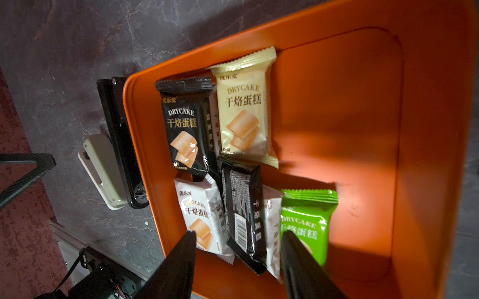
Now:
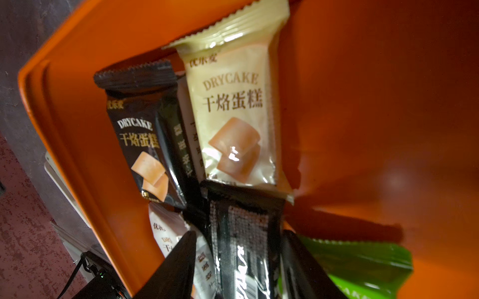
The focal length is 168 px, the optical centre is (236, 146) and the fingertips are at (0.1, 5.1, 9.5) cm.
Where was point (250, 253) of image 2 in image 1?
[242, 200]
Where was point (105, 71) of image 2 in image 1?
[164, 80]
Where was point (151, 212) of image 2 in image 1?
[178, 183]
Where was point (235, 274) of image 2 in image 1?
[234, 216]
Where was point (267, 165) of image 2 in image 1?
[262, 140]
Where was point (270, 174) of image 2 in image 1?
[264, 146]
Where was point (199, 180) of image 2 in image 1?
[216, 154]
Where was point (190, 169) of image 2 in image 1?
[212, 144]
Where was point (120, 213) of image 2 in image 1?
[159, 183]
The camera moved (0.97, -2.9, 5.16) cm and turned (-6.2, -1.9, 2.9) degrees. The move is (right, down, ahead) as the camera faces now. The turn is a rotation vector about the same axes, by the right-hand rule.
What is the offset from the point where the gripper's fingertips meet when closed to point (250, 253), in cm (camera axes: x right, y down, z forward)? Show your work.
Match in image 1: (242, 200)
Lens distortion: small
Without the rotation = (242, 200) rotated by (6.2, 1.9, -2.9) degrees = (250, 180)
Parallax in y = 180 - 253 = -73 px
Pixels from centre = 180 - 146 = 34 px
Depth = (focal length * move down - pixels from centre * move ahead) / parallax = (168 * (-2.9) - 34 * 5.16) / (-73) = (-487.2 - 175.44) / (-73) = -662.64 / (-73) = 9.1 cm
Right of the camera ≈ 0.8 cm
Down from the camera ≈ 5.4 cm
From the fingertips = (right, down, depth) - fingertips = (0.8, 5.4, 9.1) - (0.1, 5.1, 9.5) = (0.7, 0.3, -0.4) cm
Would the fingertips close on that exact spot? yes
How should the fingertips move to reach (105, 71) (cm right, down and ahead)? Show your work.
Match in image 1: (164, 80)
Lens distortion: small
Without the rotation = (164, 80) rotated by (6.2, 1.9, -2.9) degrees = (163, 63)
Parallax in x = 163 - 105 = 58 px
Pixels from centre = 163 - 236 = -73 px
Depth = (focal length * move right - pixels from centre * move ahead) / parallax = (168 * 0.97 - (-73) * 5.16) / 58 = (162.96 - (-376.68)) / 58 = 539.64 / 58 = 9.3 cm
Right of the camera ≈ -7.3 cm
Down from the camera ≈ -3.9 cm
From the fingertips = (right, down, depth) - fingertips = (-7.3, -3.9, 9.3) - (0.1, 5.1, 9.5) = (-7.4, -9.0, -0.2) cm
Would the fingertips close on that exact spot? no
